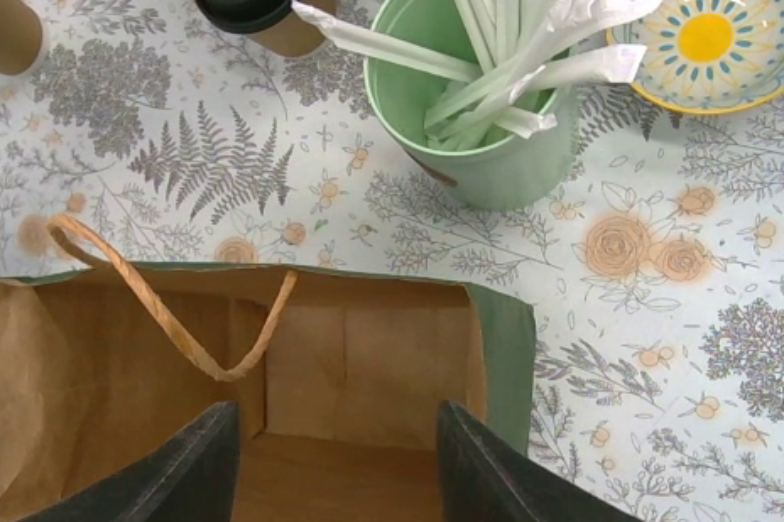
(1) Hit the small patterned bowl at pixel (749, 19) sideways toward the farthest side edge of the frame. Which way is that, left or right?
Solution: left
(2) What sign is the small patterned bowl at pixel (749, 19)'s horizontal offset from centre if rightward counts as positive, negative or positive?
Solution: positive
